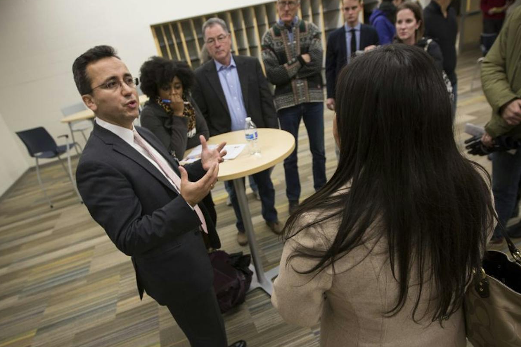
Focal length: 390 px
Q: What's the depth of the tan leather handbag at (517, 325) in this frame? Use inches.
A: Looks like 34.0 inches.
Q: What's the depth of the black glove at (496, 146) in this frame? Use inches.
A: Looks like 67.0 inches.
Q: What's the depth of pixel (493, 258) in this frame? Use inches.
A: Looks like 36.4 inches.
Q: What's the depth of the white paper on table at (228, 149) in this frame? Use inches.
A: Looks like 74.0 inches.
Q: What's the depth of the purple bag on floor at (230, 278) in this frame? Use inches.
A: Looks like 75.8 inches.
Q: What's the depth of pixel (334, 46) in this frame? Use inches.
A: Looks like 101.8 inches.
